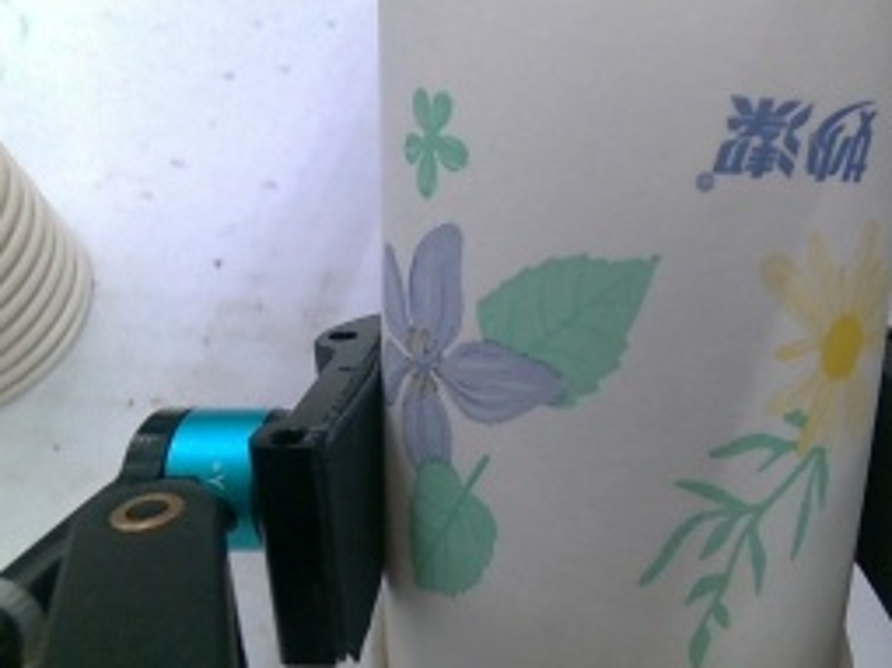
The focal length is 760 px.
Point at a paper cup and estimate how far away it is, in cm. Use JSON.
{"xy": [648, 89], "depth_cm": 6.1}
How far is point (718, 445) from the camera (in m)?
0.071
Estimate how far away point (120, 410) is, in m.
0.198
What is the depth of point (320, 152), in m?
0.246
